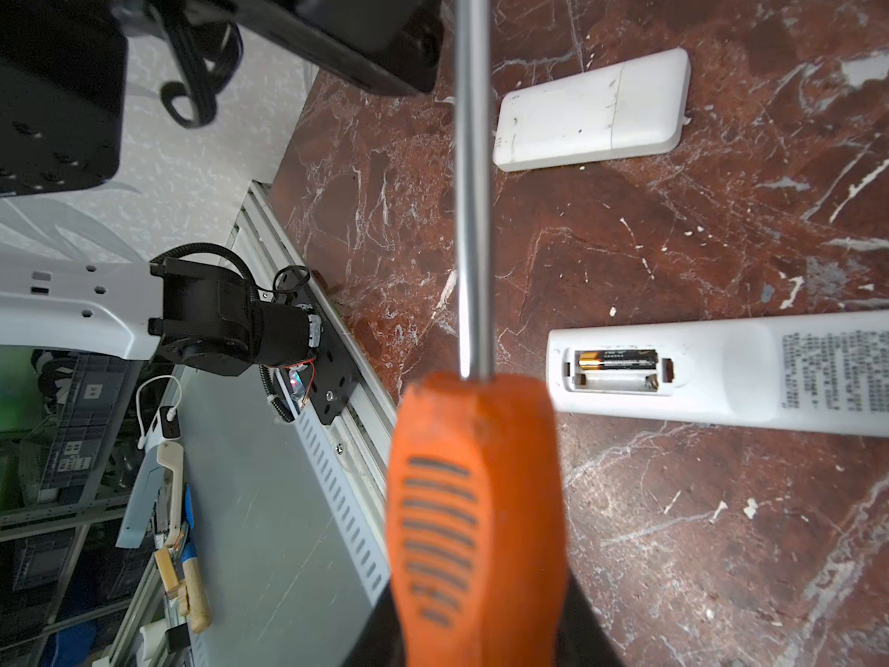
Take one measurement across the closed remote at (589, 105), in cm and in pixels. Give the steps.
Real size ≈ 5.6 cm
Opposite edges: (585, 72), (598, 161)
Size in pixels = √((598 − 585)² + (161 − 72)²) = 90 px
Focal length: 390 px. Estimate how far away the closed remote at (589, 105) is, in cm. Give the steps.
Distance from the camera = focal length × real size ÷ size in pixels = 390 × 5.6 ÷ 90 = 24.3 cm
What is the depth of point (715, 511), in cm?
20.1
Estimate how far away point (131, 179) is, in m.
0.531
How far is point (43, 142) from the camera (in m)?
0.137
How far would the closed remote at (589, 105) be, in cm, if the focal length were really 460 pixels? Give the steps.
Distance from the camera = focal length × real size ÷ size in pixels = 460 × 5.6 ÷ 90 = 28.6 cm
